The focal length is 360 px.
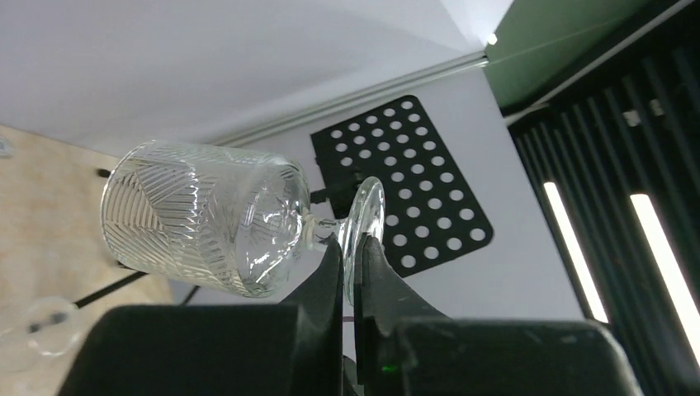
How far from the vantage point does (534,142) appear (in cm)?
300.5

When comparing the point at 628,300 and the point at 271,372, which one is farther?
the point at 628,300

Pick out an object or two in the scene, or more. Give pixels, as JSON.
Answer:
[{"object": "glass", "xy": [202, 217]}]

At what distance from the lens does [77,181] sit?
26.83 inches

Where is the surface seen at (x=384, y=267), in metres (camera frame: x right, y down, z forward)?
(0.009, 0.021, 0.108)

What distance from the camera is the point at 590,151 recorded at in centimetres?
241.7

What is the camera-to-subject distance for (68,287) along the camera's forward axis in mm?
585

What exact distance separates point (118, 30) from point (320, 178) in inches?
21.25

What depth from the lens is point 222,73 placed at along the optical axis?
2.108 feet

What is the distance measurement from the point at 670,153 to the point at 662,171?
0.094 metres

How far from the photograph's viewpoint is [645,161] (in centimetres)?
195.9

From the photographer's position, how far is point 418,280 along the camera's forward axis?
0.895m

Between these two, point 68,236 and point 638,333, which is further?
point 638,333

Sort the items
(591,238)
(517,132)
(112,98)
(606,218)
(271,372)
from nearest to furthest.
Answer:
(271,372)
(112,98)
(606,218)
(591,238)
(517,132)

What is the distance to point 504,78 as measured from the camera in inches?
74.54

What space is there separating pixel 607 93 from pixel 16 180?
255.6 cm

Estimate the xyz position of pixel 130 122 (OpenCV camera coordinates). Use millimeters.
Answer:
(-447, -150, 701)

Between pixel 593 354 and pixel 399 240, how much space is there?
2.066 ft
